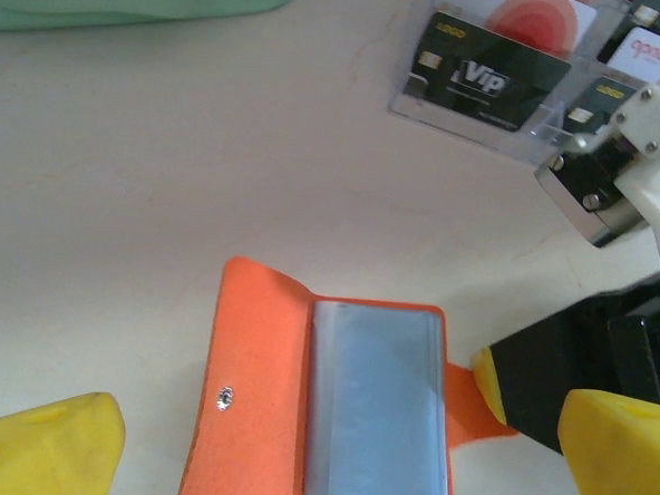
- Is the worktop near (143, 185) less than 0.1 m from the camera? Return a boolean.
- false
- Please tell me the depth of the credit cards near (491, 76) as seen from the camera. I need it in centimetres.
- 25.7 cm from the camera.
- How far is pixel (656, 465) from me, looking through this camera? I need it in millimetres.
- I'd say 66 mm.
